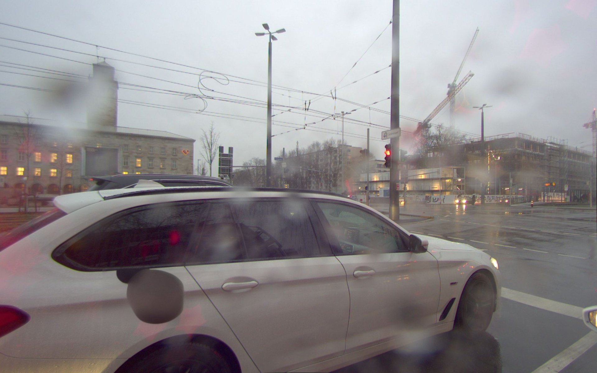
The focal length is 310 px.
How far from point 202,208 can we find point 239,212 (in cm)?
25

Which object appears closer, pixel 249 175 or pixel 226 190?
pixel 226 190

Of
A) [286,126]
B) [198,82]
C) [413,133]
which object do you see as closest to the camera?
[198,82]

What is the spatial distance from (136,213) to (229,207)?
22.5 inches

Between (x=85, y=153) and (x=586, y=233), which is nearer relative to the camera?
(x=586, y=233)

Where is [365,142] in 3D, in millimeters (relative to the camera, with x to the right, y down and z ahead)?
(3449, -2332, 16215)

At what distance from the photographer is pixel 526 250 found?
299 inches

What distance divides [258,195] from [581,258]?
8020 mm

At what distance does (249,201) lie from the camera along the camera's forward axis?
7.25 ft

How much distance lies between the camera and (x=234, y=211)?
2191mm

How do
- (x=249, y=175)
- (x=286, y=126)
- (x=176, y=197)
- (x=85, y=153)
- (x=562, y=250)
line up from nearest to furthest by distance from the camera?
(x=176, y=197) < (x=249, y=175) < (x=562, y=250) < (x=286, y=126) < (x=85, y=153)

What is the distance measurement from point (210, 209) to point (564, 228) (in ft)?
45.6

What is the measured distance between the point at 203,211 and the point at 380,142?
14.2 m

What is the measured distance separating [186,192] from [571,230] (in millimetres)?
14031

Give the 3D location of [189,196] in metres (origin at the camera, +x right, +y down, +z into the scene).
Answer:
(-0.72, 0.05, 1.99)

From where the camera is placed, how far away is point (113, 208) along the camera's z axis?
1730 millimetres

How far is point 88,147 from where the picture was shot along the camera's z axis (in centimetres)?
4593

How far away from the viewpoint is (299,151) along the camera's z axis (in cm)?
2345

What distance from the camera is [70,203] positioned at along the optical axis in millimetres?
1685

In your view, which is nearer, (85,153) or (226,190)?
(226,190)

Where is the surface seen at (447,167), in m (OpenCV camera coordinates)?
(36.58, -5.11, 76.46)

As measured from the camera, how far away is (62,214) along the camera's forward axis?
1615 millimetres

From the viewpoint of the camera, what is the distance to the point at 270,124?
907 inches
